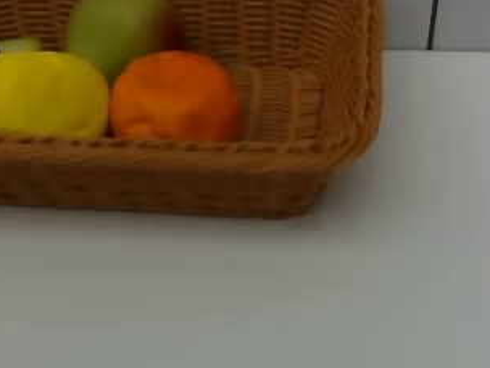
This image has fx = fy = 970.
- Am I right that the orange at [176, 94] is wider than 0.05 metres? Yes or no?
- Yes.
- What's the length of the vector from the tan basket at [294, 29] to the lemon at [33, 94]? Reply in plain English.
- That's roughly 0.189 metres.
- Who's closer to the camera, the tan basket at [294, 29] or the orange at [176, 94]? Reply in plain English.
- Looks like the orange.
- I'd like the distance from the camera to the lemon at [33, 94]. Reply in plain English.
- It's about 0.533 metres away.
